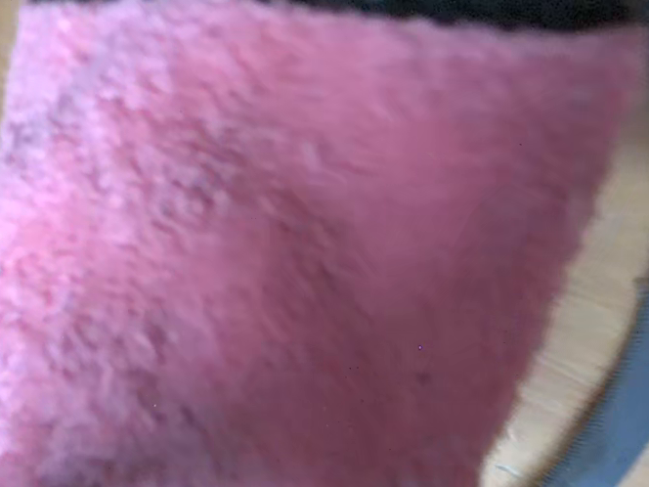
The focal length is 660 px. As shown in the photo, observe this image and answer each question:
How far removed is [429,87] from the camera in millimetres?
72

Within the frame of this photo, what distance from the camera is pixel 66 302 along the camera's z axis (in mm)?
74

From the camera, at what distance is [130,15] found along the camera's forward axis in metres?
0.07

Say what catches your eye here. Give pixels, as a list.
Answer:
- rag (244, 301)

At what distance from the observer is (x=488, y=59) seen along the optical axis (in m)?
0.07

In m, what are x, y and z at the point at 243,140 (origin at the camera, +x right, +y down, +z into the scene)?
(-0.009, -0.011, 0.074)

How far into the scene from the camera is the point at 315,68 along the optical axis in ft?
0.24

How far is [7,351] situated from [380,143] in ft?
0.16

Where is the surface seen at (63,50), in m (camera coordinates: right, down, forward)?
(-0.030, -0.021, 0.070)

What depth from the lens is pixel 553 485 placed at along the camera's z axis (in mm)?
203

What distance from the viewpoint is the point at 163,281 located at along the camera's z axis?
74mm

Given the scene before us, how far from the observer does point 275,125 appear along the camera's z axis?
7.4 cm
